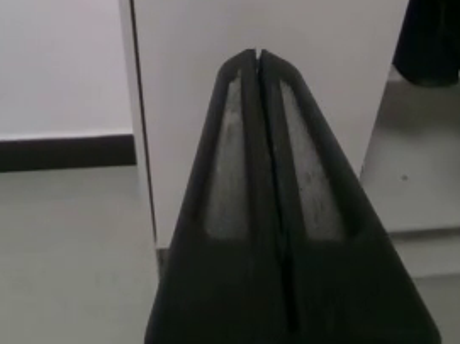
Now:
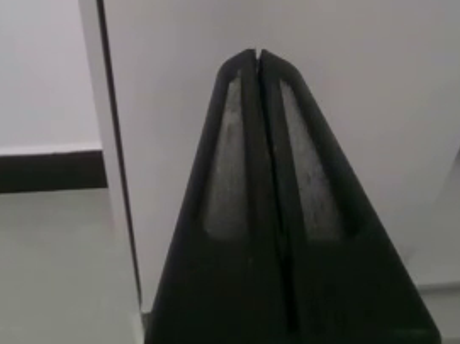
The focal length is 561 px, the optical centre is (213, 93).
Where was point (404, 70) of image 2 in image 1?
[331, 74]
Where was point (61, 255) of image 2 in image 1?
[92, 216]
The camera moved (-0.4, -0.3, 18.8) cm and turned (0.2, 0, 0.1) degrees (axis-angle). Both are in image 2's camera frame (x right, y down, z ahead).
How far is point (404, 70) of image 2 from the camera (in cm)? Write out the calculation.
In image 1: (331, 74)
Lens distortion: small
Corrected for the turn = (331, 74) rotated by (-0.2, 0, -0.1) degrees = (331, 76)
Shift in x = 331 - 404 = -73 px
Pixels from centre = 331 - 213 = 118 px
Depth = (focal length * move right - pixels from centre * move ahead) / shift = (561 * (-0.4) - 118 * 18.8) / (-73) = (-224.4 - 2218.4) / (-73) = -2442.8 / (-73) = 33.5 cm
